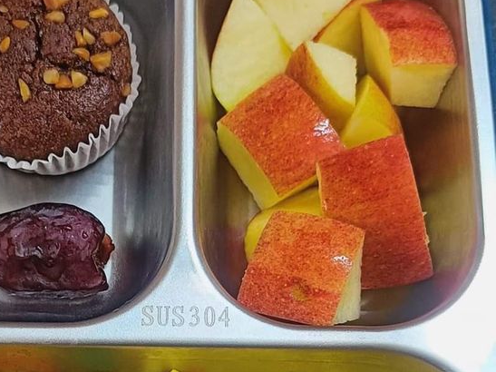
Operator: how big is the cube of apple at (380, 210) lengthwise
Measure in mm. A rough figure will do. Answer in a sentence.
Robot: The length of the cube of apple at (380, 210) is about 37mm.
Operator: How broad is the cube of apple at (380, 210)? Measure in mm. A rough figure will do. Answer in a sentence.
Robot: The physical width of the cube of apple at (380, 210) comes out to 23mm.
